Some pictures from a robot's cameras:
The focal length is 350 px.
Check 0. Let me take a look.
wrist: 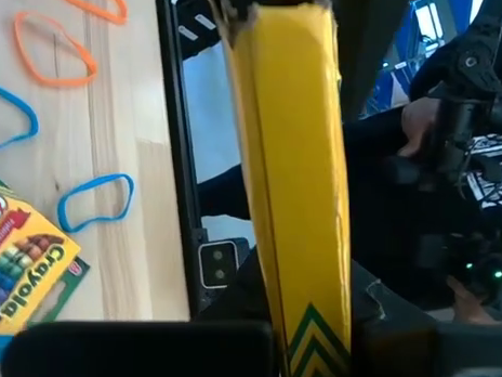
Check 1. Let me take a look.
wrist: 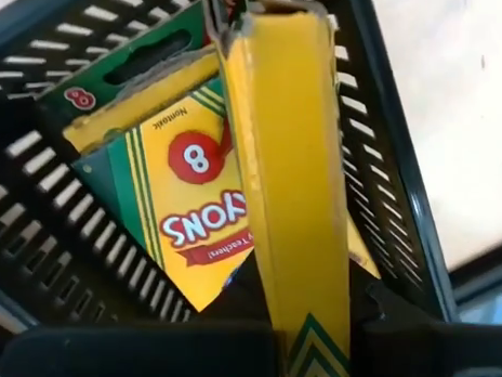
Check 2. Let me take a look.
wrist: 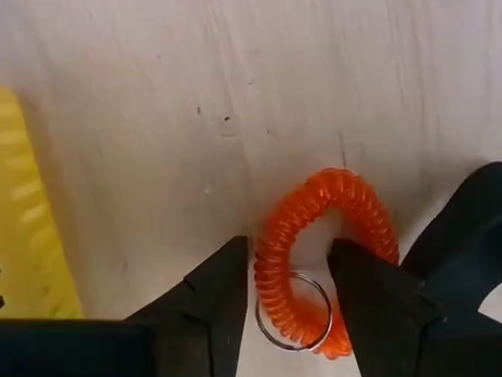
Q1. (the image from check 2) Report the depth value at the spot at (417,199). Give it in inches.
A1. 3.8 inches

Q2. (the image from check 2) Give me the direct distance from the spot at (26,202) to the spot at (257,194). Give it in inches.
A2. 2.5 inches

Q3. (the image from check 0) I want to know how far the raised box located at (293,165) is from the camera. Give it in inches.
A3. 1.8 inches

